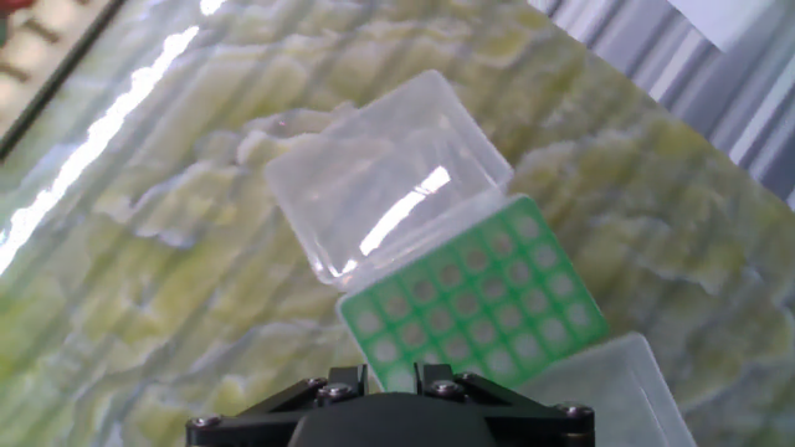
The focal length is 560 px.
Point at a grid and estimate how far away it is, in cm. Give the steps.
Location: (487, 309)
Opposite edges: (377, 374), (569, 261)
Size in the image = √((569 − 377)² + (374 − 261)²) = 223 px
True size ≈ 11.9 cm
Depth = focal length × true size / size in the image = 560 × 11.9 / 223 = 29.9 cm
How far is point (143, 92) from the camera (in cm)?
43.2
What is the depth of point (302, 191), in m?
0.429
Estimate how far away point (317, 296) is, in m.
0.430
